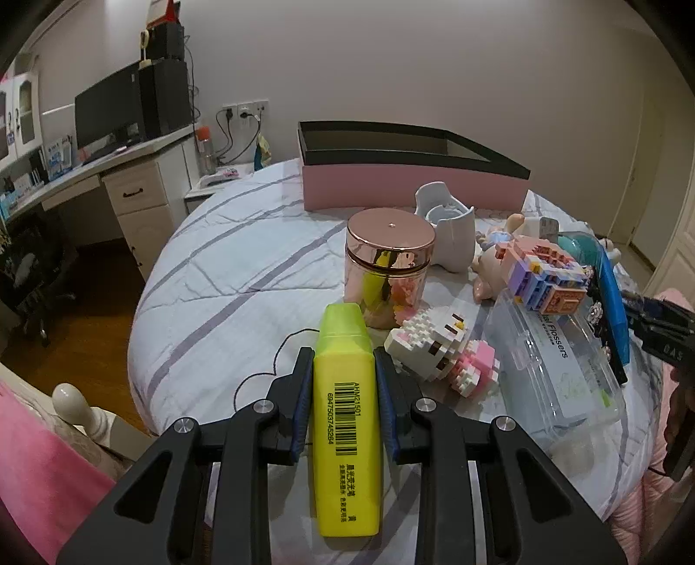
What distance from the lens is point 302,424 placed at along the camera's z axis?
3.06 inches

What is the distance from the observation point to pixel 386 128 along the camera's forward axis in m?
0.406

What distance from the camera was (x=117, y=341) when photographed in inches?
35.44

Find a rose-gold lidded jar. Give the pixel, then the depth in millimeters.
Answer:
(389, 265), 114 millimeters

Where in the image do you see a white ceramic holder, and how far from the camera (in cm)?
(450,226), 15.6 cm

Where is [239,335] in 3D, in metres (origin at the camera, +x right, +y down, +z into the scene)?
(-0.051, 0.025, 0.126)

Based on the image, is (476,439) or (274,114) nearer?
(476,439)

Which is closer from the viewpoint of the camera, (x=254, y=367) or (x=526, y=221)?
(x=254, y=367)

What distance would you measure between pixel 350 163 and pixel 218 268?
0.148 m

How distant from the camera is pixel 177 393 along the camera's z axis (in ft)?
0.322

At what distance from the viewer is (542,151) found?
1326 millimetres

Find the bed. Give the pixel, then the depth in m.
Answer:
(243, 261), 0.172 m

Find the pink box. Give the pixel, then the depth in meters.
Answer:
(408,185), 0.249 meters

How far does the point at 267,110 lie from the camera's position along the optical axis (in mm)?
1108

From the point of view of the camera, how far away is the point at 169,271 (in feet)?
0.531

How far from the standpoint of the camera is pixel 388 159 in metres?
0.229

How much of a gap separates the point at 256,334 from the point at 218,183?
1168 mm

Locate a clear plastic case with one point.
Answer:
[551, 365]

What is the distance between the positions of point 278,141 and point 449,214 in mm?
1330

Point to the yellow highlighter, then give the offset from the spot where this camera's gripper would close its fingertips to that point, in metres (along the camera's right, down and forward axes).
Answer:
(345, 417), offset (0.002, 0.012, -0.044)

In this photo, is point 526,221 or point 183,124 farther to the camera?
point 183,124

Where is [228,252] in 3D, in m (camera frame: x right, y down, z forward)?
(-0.081, -0.024, 0.179)

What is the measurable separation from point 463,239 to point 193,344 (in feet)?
0.567
